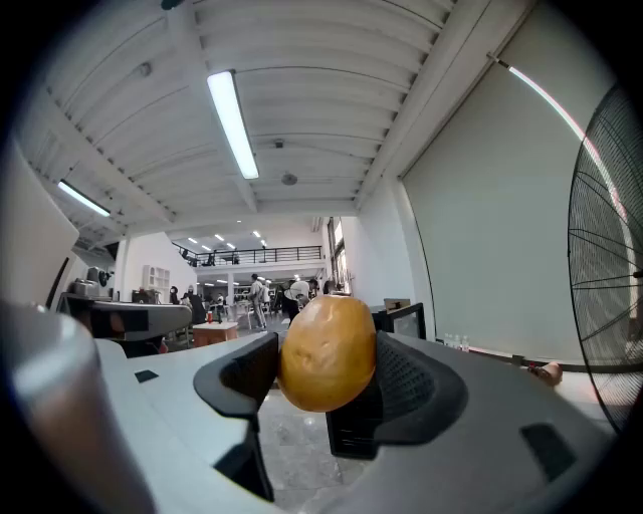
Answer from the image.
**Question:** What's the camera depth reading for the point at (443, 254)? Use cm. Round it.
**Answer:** ~141 centimetres

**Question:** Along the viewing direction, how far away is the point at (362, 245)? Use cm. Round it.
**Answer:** ~309 centimetres

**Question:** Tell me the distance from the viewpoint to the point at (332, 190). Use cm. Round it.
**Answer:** ~273 centimetres

